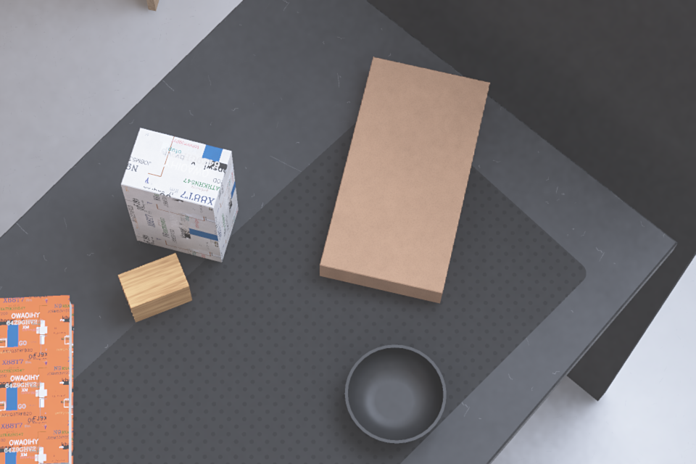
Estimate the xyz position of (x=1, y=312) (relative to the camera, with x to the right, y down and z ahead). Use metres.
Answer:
(-0.357, 0.083, 1.670)

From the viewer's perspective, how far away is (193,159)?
1.595m

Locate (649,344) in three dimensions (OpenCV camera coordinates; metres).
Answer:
(0.499, 0.185, 2.679)

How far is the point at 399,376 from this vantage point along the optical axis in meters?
1.683

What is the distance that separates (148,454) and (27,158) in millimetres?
1224

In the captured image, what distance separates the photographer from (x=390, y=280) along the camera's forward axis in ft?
5.534

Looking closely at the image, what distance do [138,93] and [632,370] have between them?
969 millimetres

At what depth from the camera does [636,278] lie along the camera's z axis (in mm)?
1731

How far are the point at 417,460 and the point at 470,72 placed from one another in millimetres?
585

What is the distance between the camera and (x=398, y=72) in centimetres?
177.2

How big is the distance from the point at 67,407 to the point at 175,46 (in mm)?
1319

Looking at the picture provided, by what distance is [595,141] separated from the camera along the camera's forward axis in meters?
1.936

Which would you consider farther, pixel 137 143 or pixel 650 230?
pixel 650 230

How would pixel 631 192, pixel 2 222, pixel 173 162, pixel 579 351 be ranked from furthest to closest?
1. pixel 2 222
2. pixel 631 192
3. pixel 579 351
4. pixel 173 162

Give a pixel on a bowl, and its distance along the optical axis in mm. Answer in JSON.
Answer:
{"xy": [395, 394], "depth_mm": 1676}

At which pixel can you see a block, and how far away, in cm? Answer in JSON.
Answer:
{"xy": [155, 287], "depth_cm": 166.5}

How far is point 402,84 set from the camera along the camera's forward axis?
1.766 m

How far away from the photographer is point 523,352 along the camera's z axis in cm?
169.9

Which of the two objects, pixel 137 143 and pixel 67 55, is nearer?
pixel 137 143
